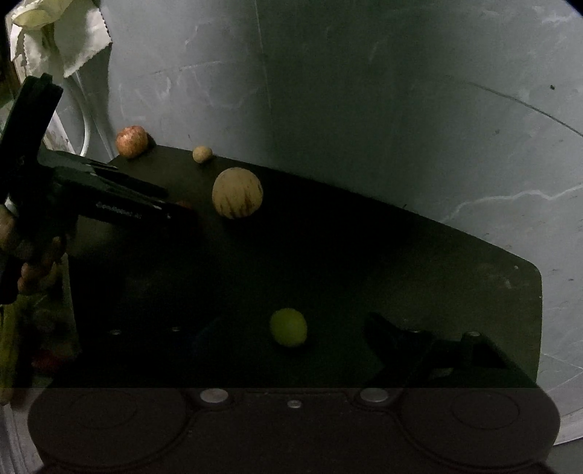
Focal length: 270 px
**quick check: the point at pixel (237, 198) or the green grape at pixel (288, 327) closer to cam?**
The green grape

**How far is the spot at pixel (476, 161) from me, looking through this camera? (in inches)**
7.6 inches

**Is the spot at pixel (392, 47) more distant from the camera than 4 inches? Answer yes or no.**
Yes

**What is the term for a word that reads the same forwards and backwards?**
A palindrome

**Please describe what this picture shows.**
A dark tabletop beside a pale wall holds a small green oval object and several round brownish and orange items, with a black mechanical device at the left and a dark gripper along the bottom edge.

